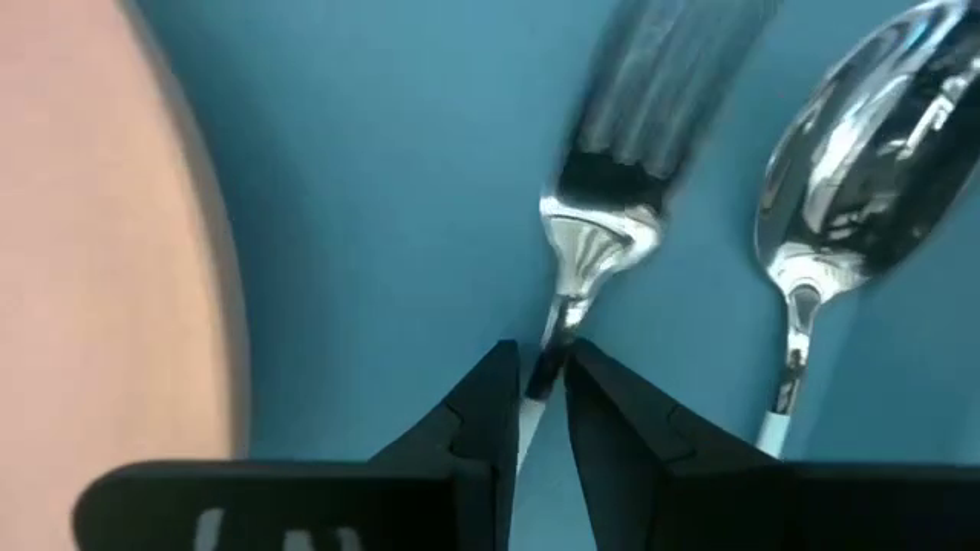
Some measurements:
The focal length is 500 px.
To bring the fingertips to the spoon @ <850, 146>, the gripper must move 5.2 centimeters right, 4.7 centimeters up and 0.6 centimeters back.
For pointing at the fork @ <614, 169>, the required shift in the wrist image is up.
The lateral correction needed for the fork @ <614, 169> is to the right.
